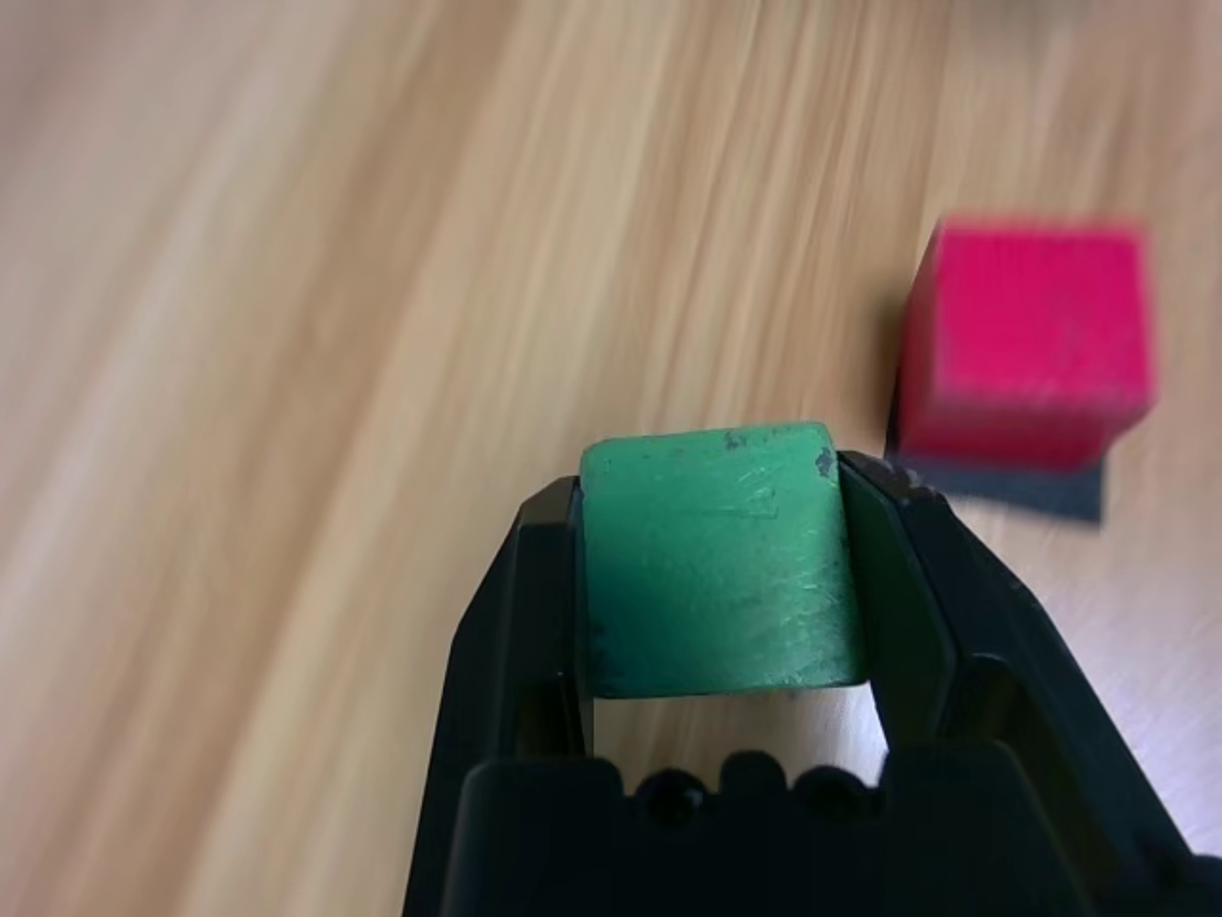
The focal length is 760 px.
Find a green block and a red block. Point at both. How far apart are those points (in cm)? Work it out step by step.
Green block: pixel (718, 577), depth ~ 11.3 cm
Red block: pixel (1024, 363), depth ~ 14.7 cm
Offset in the image plane ~ 7.4 cm
Depth offset = 14.7 - 11.3 = 3.4 cm
Straight-line distance = sqrt(offset in the image plane**2 + depth offset**2) = sqrt(7.4**2 + 3.4**2) = 8.1 cm
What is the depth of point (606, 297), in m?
0.213
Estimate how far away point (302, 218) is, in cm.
24.1
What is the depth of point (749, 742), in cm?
16.9
